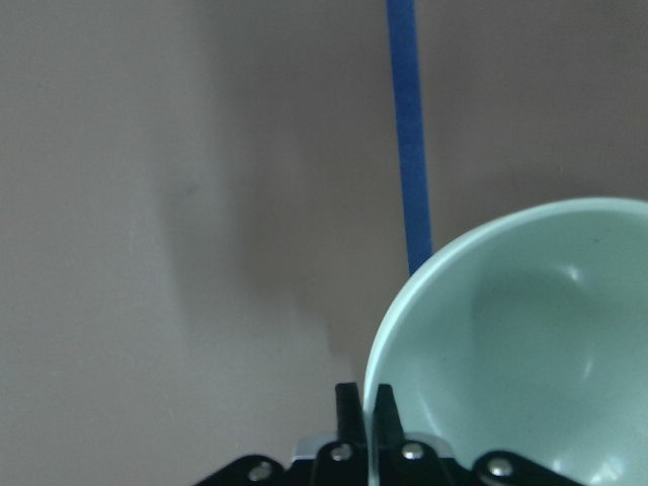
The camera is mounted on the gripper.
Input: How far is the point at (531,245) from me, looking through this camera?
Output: I'd say 173 mm.
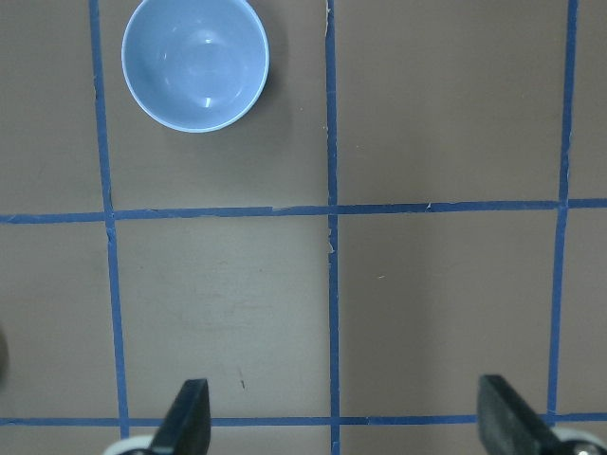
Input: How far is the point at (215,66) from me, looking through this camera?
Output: I'd say 442 mm.
